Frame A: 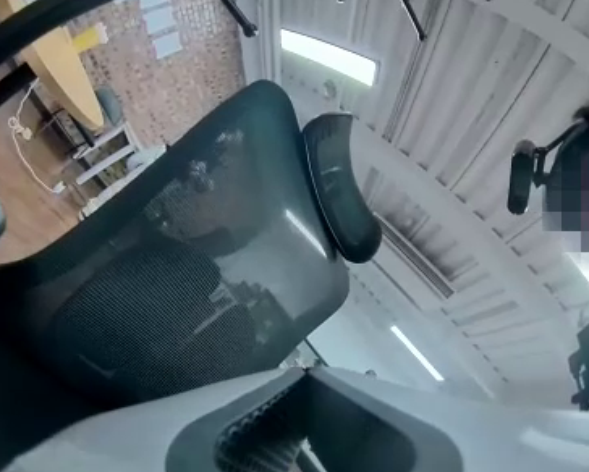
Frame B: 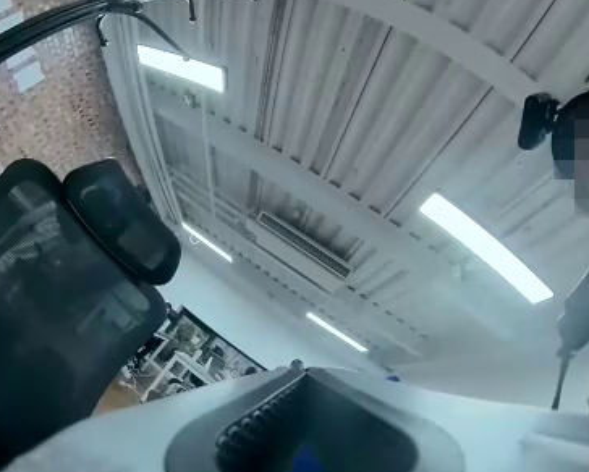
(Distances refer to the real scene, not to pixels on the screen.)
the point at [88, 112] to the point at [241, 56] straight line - 1.9 m.
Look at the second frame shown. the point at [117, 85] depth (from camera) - 2.2 m.
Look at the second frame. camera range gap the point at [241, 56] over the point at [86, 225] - 1.4 m.
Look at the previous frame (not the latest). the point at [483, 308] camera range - 2.3 m.
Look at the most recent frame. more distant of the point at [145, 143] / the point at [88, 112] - The point at [145, 143].
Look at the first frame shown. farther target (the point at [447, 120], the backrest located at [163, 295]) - The point at [447, 120].
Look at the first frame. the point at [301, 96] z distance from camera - 2.7 m.
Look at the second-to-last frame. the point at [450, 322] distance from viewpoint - 2.8 m.
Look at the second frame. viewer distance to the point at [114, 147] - 2.7 m.
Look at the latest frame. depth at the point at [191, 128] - 2.5 m.
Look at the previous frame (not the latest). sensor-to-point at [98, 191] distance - 2.3 m.
